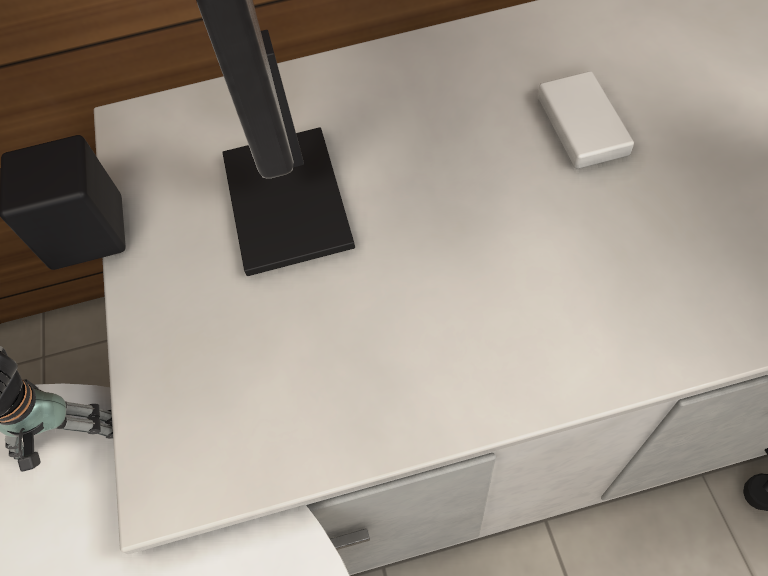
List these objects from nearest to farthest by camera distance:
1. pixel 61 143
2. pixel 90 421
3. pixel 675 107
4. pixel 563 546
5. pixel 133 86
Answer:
pixel 90 421 → pixel 61 143 → pixel 675 107 → pixel 133 86 → pixel 563 546

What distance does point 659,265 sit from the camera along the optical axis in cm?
106.3

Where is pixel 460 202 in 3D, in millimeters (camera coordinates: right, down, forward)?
(127, -142, 1152)

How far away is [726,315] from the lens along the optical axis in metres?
1.013

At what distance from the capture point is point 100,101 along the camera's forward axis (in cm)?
148.5

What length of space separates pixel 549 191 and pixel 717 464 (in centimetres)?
83.8

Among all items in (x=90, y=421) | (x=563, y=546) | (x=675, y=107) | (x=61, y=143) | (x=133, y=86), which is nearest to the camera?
(x=90, y=421)

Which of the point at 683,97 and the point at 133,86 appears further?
the point at 133,86

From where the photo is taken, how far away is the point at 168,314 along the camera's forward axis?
1.088 meters

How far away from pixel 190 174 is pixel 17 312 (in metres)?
1.117

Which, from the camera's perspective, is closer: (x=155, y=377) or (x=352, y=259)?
(x=155, y=377)

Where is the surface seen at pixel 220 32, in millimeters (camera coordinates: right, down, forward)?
(-121, -190, 516)

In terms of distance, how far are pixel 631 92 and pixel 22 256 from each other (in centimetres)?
153.9

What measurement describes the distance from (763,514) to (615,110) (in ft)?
3.447

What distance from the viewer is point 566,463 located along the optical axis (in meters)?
1.223

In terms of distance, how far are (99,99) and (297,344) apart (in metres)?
0.808

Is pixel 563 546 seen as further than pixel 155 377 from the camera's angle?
Yes

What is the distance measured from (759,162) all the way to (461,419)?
667mm

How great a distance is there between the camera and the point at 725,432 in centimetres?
129.1

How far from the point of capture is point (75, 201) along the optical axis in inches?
40.22

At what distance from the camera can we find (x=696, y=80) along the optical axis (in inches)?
49.04

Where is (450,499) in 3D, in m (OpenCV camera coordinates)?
(0.113, 0.359, 1.179)

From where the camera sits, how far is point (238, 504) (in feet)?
3.056
